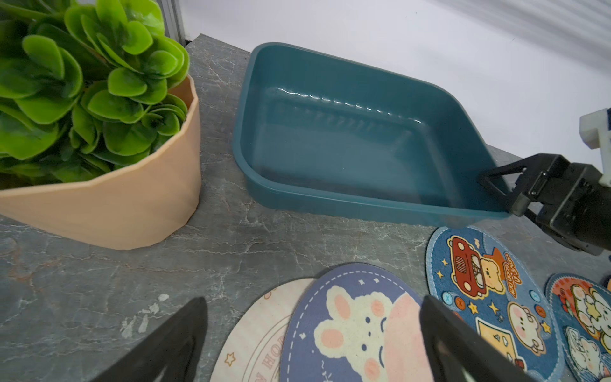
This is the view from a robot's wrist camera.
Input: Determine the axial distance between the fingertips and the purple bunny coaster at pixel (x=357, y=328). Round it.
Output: 7 cm
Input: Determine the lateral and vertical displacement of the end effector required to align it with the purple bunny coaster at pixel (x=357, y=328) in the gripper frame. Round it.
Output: Right: 5 cm, down: 13 cm
